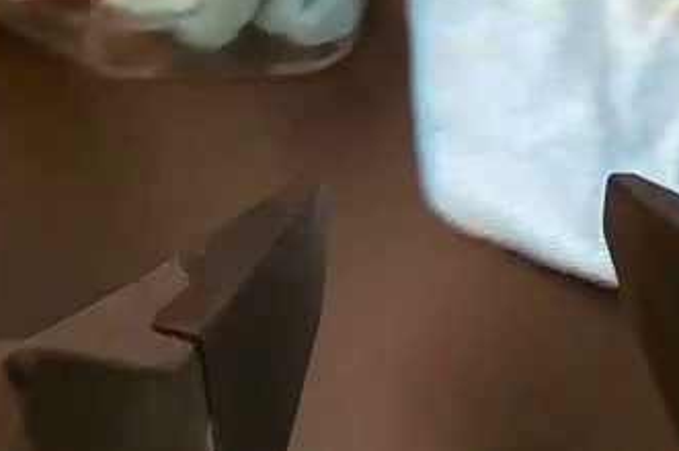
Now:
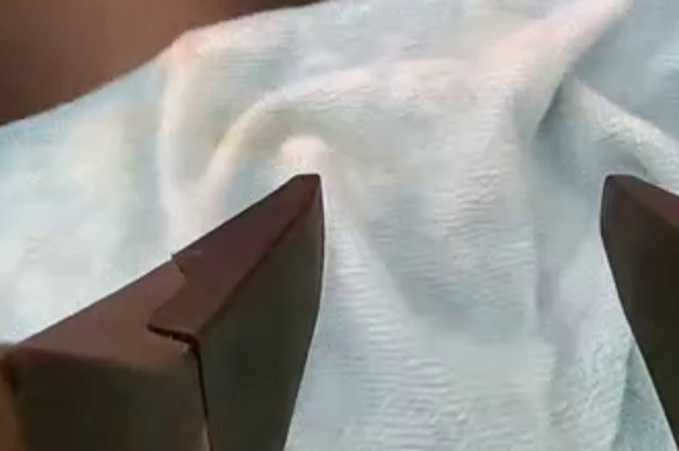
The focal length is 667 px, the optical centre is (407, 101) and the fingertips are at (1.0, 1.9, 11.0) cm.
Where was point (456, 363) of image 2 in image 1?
out of view
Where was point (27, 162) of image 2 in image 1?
out of view
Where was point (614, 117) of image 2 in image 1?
out of view
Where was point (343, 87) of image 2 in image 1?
out of view
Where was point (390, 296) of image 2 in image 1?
out of view
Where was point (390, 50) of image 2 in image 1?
out of view
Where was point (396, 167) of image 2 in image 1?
out of view
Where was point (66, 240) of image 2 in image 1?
[514, 40]
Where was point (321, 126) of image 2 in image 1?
out of view
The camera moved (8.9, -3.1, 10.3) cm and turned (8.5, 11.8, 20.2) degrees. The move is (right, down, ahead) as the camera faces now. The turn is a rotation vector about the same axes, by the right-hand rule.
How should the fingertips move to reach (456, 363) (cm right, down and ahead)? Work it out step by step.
Match in image 1: out of view, so can't triangulate
Depth ~ 15.2 cm
Right of the camera = (x - centre x) * depth / focal length = (456 - 407) * 15.2 / 667 = 1.1 cm
Down from the camera = (y - centre y) * depth / focal length = (363 - 101) * 15.2 / 667 = 6.0 cm
Offset = (right, down, depth) - fingertips = (1.1, 6.0, 15.2) - (1.0, 1.9, 11.0) = (0.1, 4.1, 4.2) cm
If I closed now, would that point be between the fingertips? no
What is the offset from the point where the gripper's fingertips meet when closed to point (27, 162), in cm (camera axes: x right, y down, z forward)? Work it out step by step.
Match in image 1: out of view, so can't triangulate
Depth ~ 22.3 cm
Right of the camera = (x - centre x) * depth / focal length = (27 - 407) * 22.3 / 667 = -12.7 cm
Down from the camera = (y - centre y) * depth / focal length = (162 - 101) * 22.3 / 667 = 2.0 cm
Offset = (right, down, depth) - fingertips = (-12.7, 2.0, 22.3) - (1.0, 1.9, 11.0) = (-13.7, 0.1, 11.3) cm
If I closed now, would that point be between the fingertips? no
